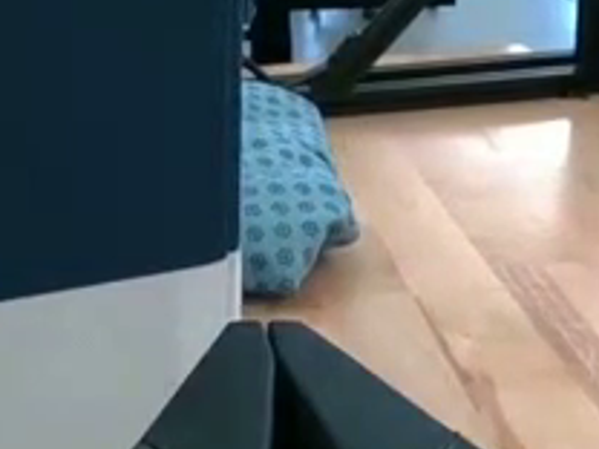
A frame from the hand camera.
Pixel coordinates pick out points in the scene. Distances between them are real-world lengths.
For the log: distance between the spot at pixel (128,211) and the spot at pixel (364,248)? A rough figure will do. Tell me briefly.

~15 inches

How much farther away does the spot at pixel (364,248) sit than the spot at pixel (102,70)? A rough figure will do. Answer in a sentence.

My estimate is 16 inches.

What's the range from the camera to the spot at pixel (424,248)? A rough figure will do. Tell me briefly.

Roughly 22 inches.

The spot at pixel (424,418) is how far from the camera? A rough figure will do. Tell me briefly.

3 inches.

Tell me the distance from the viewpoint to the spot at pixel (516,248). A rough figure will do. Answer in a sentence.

It's roughly 22 inches from the lens.

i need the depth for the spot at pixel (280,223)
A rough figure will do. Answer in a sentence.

I'd say 20 inches.

